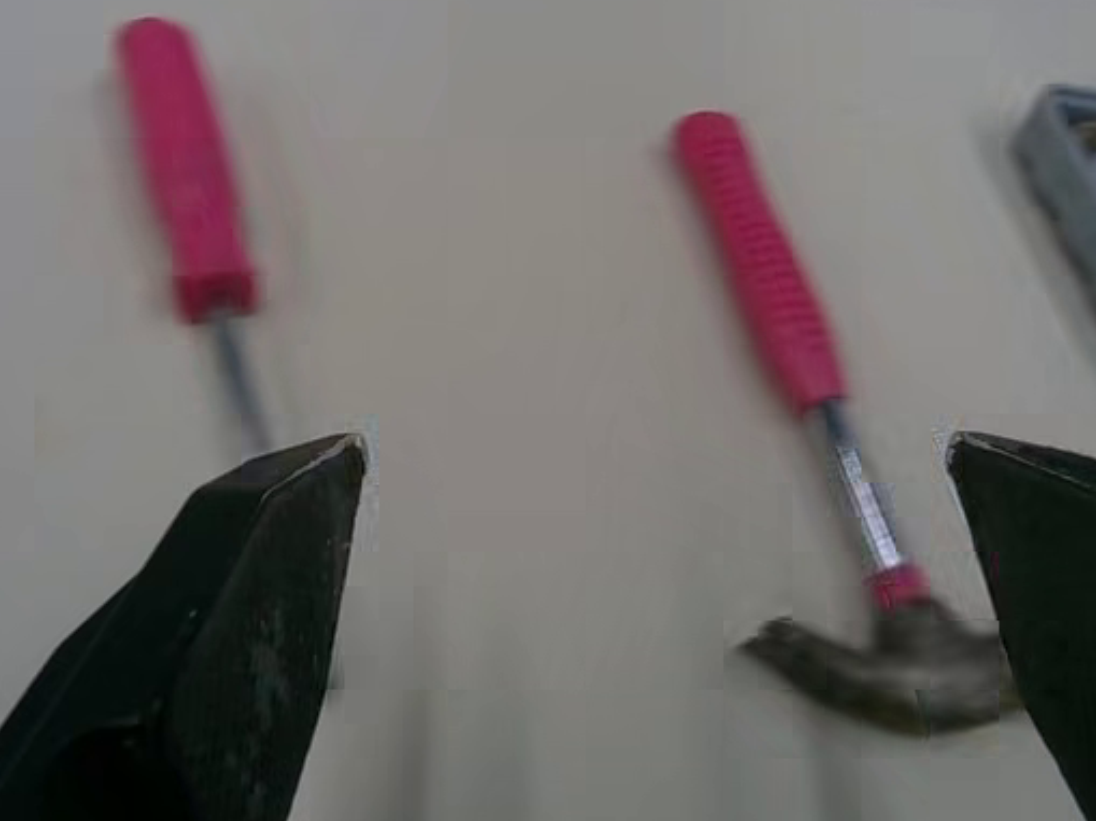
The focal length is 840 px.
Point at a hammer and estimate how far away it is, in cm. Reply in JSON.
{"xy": [926, 675], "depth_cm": 17.6}
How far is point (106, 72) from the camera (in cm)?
21.5
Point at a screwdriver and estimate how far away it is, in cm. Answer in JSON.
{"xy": [181, 147], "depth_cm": 18.7}
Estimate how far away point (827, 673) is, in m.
0.174
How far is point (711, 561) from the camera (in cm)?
18.5
